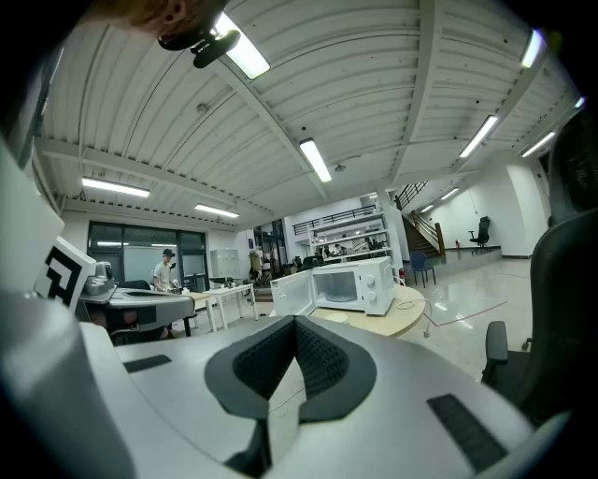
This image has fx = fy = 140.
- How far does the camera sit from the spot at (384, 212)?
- 3.09 m
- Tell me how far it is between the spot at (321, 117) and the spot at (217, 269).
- 4.60 m
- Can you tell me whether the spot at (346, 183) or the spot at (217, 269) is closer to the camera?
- the spot at (346, 183)
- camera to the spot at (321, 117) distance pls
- 1.57 m
